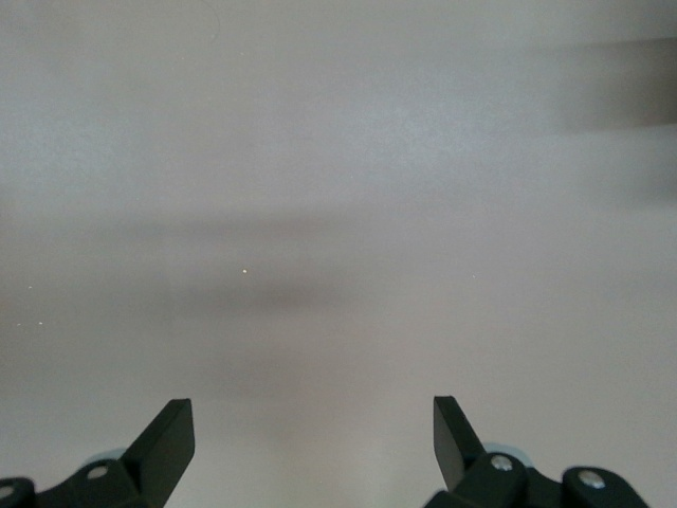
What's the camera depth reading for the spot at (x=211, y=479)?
0.634m.
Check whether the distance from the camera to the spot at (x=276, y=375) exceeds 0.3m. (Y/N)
Y.
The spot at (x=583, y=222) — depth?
0.534m.
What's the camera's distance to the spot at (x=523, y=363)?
0.577m.
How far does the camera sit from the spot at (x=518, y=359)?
0.575m.
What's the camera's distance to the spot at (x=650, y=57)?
0.492m.
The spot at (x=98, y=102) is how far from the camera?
0.525m.
